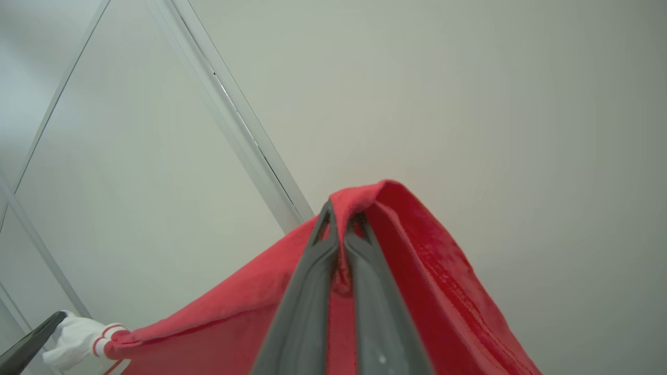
When the surface at (x=561, y=338) and the surface at (x=208, y=64) are compared by distance to the camera, the closer is the surface at (x=561, y=338).
Measured in 3D, the distance from the surface at (x=561, y=338) to the surface at (x=573, y=179) is 239mm.
The z-distance from the camera to the surface at (x=606, y=180) is 300mm.
The Euclidean distance from the surface at (x=201, y=165) to the surface at (x=208, y=64) measures 200mm.
The surface at (x=573, y=179) lies at roughly 312mm from the camera.
The depth of the surface at (x=201, y=165) exceeds that of the surface at (x=548, y=226) by 198mm.
The direct distance between the surface at (x=515, y=196) and the surface at (x=548, y=226) works out to 58mm.
